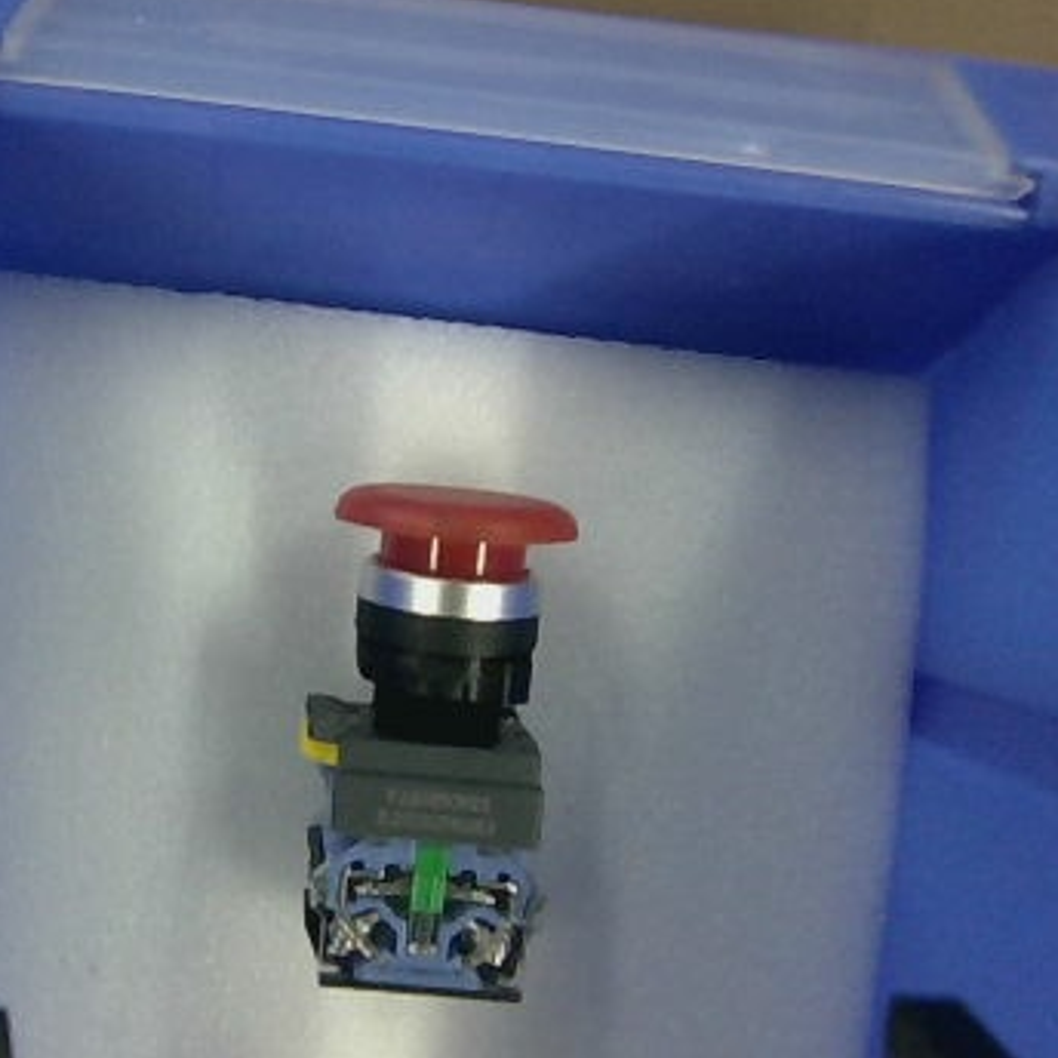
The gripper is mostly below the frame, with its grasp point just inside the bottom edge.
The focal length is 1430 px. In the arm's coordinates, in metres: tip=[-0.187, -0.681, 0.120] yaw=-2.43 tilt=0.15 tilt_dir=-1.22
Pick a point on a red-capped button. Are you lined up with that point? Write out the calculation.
Red-capped button: pixel (441, 533)
Spot straight below the gripper: (389, 896)
Offset right in the picture ~ 0.008 m
Offset up in the picture ~ 0.057 m
Picture right, in the arm's axes = (cos(yaw), sin(yaw)) = (cos(-2.43), sin(-2.43)) = (-0.757, -0.653)
Picture up, in the arm's axes = (-sin(yaw), cos(yaw)) = (0.653, -0.757)
Move = offset right * picture right + offset up * picture up = 0.008 * (-0.757, -0.653) + 0.057 * (0.653, -0.757) = (0.031, -0.048) m
Target = tip + move = (-0.187, -0.681) + (0.031, -0.048) = (-0.156, -0.729) m
Length of the move = sqrt(0.031**2 + (-0.048)**2) = 0.057 m
Lined up (within 0.02 m)? 0.057 >= 0.02, so no
